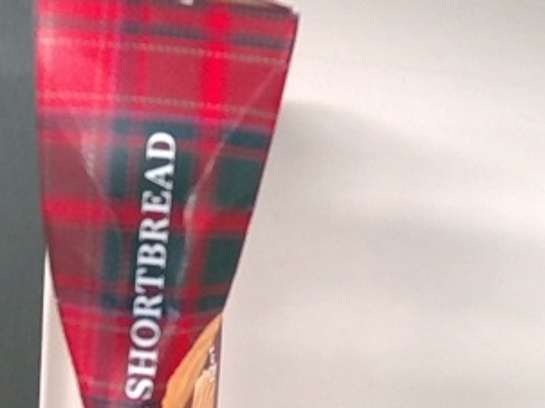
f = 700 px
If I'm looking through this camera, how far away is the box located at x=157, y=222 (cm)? 10.5 centimeters
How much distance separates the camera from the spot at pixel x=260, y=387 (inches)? 11.9 inches
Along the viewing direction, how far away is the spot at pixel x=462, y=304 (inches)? 12.3 inches
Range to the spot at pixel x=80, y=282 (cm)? 10.6 centimeters
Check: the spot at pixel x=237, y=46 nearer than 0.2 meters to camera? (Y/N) Y
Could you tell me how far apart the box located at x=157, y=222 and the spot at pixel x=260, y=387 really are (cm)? 21.1 centimeters
